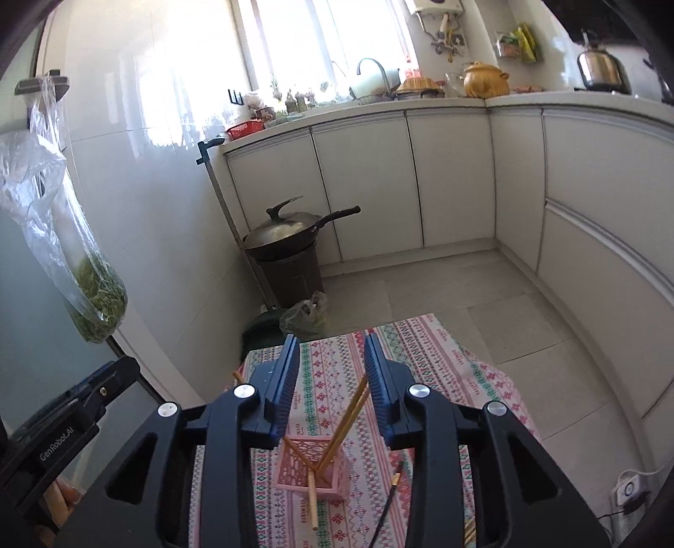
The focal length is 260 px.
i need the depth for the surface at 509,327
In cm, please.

Approx. 76.8 centimetres.

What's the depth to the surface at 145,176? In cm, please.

Approx. 54.5 centimetres.

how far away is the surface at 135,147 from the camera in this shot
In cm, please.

Approx. 49.2 centimetres.

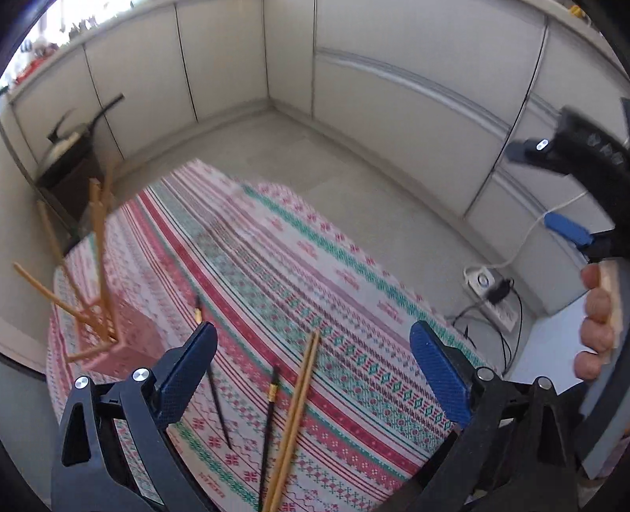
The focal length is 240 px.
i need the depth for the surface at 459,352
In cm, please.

Approx. 7.9 centimetres.

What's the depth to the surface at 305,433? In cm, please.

Approx. 21.7 centimetres.

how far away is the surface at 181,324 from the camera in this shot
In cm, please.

Approx. 28.1 centimetres.

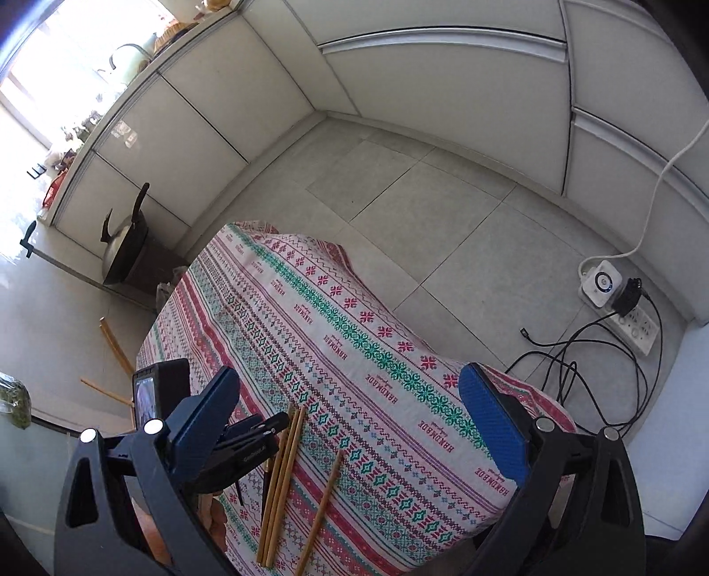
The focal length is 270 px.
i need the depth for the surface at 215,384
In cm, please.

Approx. 8.8 centimetres.

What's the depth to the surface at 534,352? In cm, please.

Approx. 41.1 centimetres.

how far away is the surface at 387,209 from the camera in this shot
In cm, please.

Approx. 72.0 centimetres.

